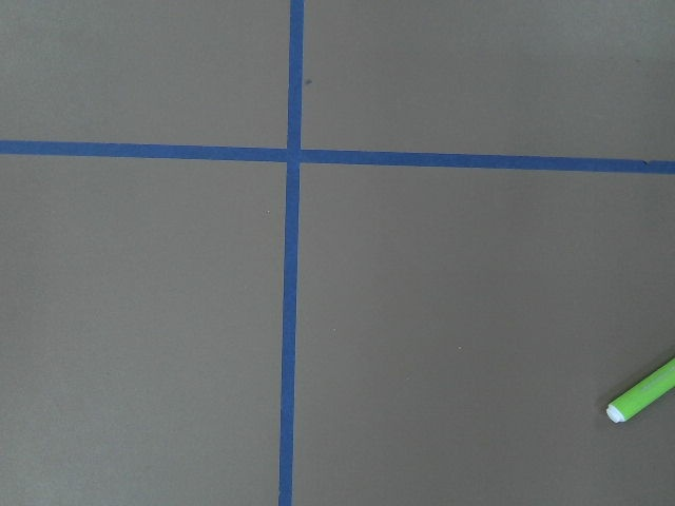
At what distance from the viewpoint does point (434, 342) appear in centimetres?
37.0

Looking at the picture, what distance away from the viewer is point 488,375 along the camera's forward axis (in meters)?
0.372

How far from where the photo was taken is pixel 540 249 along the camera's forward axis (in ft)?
1.215

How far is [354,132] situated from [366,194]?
4.7 cm

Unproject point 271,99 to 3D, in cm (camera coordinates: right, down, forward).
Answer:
(-4.9, -11.5, 36.3)

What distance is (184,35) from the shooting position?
14.18 inches

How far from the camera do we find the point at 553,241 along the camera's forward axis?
0.370 m

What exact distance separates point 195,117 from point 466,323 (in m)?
0.254

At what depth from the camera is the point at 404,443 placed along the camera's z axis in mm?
372

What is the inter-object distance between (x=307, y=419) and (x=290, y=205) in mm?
162

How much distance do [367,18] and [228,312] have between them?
0.794 ft

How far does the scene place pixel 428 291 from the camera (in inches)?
14.54

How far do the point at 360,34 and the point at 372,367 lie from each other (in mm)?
249

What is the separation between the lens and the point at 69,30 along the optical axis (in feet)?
1.176

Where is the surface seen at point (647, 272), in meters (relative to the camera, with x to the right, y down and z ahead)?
(0.236, 0.013, 0.372)

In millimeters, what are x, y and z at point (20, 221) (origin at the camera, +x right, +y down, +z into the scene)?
(-235, -25, 361)

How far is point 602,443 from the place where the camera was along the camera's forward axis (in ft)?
1.230

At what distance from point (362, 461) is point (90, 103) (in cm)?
33.6
